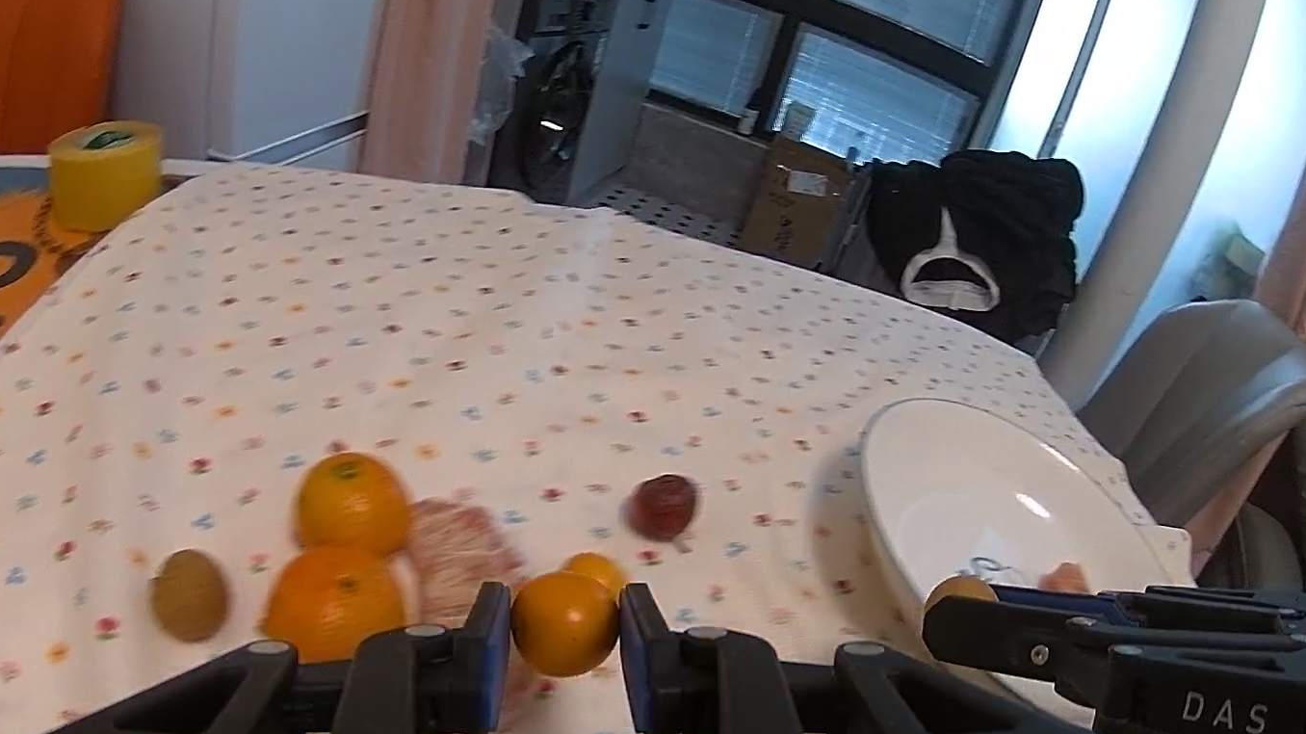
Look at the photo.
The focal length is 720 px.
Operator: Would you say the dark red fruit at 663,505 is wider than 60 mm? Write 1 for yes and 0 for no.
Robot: 0
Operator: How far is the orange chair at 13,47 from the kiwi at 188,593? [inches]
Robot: 41 in
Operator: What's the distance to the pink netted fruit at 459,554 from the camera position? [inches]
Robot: 9 in
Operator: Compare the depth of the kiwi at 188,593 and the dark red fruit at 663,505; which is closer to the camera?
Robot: the kiwi
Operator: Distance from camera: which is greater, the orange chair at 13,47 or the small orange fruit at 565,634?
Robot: the orange chair
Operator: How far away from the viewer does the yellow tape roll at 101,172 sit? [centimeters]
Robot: 35 cm
